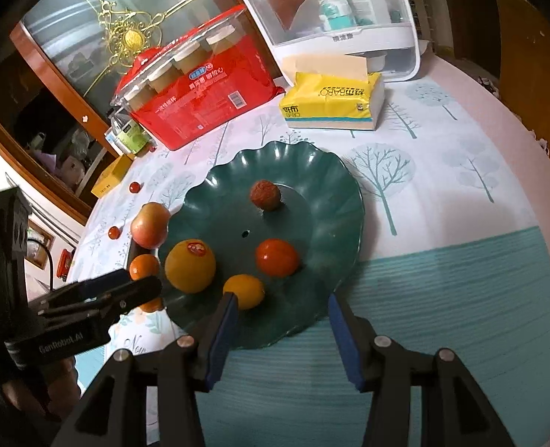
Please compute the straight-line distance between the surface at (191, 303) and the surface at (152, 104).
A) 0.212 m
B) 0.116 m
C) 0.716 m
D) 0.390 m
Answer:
D)
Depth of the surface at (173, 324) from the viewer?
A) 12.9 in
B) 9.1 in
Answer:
B)
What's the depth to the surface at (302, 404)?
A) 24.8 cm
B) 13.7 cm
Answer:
B)
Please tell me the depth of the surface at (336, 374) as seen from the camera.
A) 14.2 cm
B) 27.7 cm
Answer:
A)
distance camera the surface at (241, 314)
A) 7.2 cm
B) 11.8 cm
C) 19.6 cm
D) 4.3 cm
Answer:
C)
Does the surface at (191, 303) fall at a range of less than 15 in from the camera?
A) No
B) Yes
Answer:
B)
